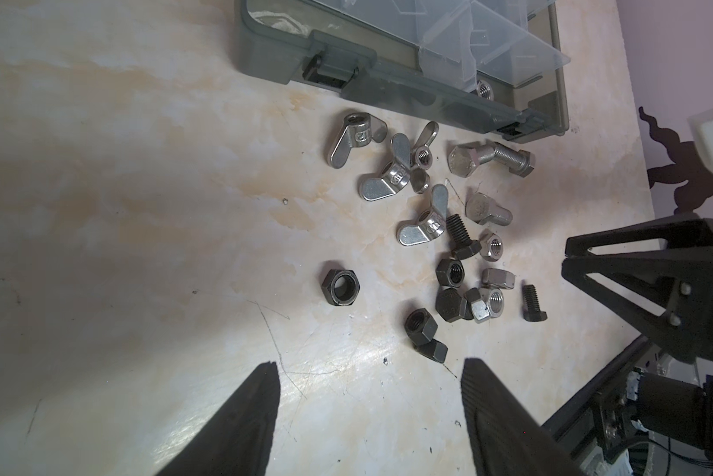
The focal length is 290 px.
### Does the distance from the fingertips to the black screw at [535, 314], in a straight line, come to at most 0.2 meters? (Y/N)
N.

### With the gripper held still, would the black hex nut at [451, 303] need to move right to line up with it? (Y/N)
N.

### For avoiding the silver nut at [491, 242], which lateral direction is correct for the gripper?
Left.

### Which way does the silver nut at [491, 242] have to go in the picture to reach the black screw at [535, 314]? Up or down?
Down.

